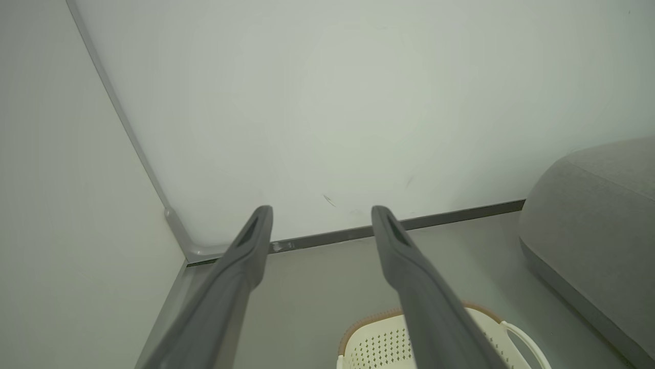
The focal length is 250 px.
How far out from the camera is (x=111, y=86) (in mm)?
649

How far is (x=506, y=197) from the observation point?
0.924 m

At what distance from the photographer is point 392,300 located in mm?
708

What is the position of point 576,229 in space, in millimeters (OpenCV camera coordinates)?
(531, 72, 502)

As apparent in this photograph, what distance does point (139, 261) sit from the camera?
0.645 m

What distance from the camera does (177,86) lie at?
2.197ft

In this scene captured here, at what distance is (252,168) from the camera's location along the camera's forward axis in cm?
79.4

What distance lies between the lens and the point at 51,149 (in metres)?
0.465

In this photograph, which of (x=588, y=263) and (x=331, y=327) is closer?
(x=588, y=263)

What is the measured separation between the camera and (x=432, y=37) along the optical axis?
2.127 ft

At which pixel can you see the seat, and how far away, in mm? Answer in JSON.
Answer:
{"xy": [593, 215], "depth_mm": 467}

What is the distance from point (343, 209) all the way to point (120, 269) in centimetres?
64.9

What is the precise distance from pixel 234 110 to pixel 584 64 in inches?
41.52

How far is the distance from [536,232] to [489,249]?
0.224 metres

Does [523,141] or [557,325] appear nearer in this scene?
[557,325]

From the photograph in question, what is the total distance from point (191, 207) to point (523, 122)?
3.712 ft

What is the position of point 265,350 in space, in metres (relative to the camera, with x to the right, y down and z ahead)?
(-0.156, 0.400, 0.632)
